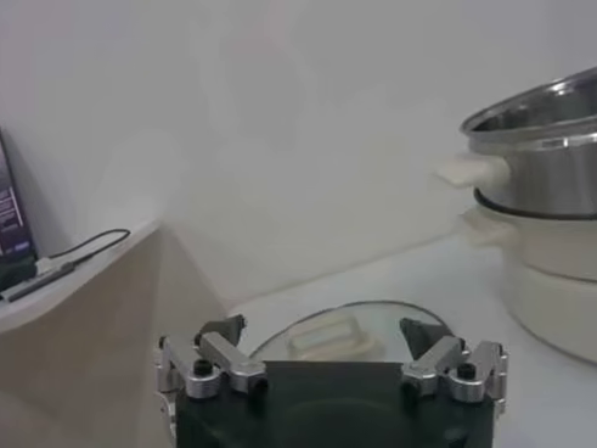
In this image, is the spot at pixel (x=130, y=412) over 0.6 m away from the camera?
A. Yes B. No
A.
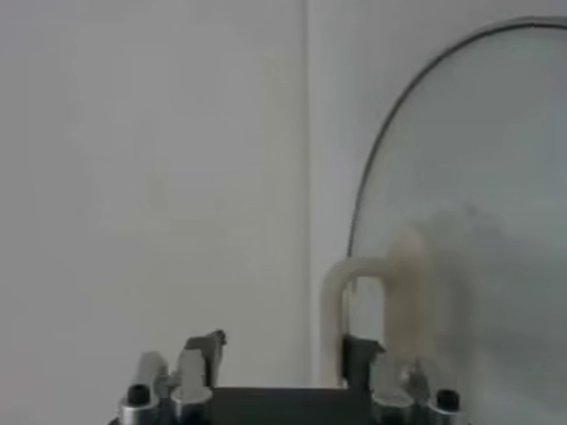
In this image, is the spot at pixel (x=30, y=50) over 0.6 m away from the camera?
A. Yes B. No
B.
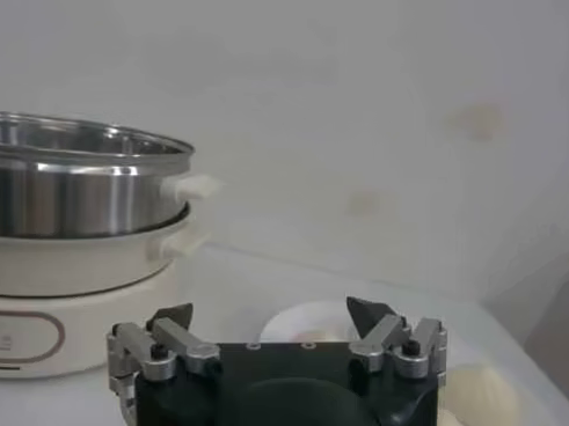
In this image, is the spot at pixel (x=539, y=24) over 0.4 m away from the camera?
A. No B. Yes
B.
